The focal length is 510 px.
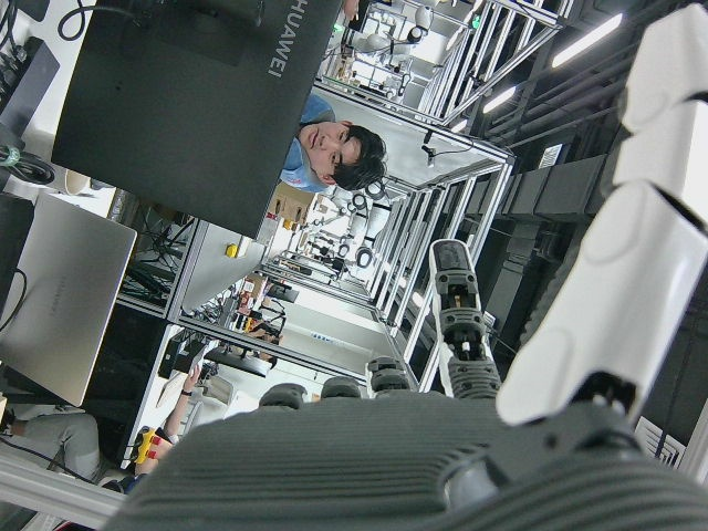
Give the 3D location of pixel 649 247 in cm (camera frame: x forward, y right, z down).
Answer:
(7.9, 4.5, -0.3)

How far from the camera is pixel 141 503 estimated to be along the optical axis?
76mm

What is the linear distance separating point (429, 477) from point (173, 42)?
739mm

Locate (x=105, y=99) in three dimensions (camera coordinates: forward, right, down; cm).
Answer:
(70.2, -34.3, -23.3)

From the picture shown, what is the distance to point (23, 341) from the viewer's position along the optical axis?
2.978ft

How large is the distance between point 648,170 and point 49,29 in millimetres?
915

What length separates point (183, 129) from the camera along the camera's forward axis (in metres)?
0.694

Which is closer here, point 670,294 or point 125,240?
point 670,294

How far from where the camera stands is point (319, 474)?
80 millimetres

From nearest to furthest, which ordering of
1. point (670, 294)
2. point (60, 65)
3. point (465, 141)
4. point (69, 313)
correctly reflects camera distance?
point (670, 294) < point (60, 65) < point (69, 313) < point (465, 141)

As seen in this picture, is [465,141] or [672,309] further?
[465,141]

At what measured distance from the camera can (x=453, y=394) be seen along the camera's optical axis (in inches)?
6.99

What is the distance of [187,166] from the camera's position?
69.8cm

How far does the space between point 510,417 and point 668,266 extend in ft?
0.111

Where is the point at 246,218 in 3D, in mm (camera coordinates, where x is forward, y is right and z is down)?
(694, -148, -69)

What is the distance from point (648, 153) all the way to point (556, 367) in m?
0.040

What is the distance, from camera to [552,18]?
2207 millimetres

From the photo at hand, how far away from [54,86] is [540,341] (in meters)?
0.941

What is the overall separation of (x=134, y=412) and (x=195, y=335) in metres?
0.434

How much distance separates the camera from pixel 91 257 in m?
0.845

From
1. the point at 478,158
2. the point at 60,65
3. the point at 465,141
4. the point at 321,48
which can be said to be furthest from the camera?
the point at 478,158

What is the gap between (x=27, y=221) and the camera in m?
0.797
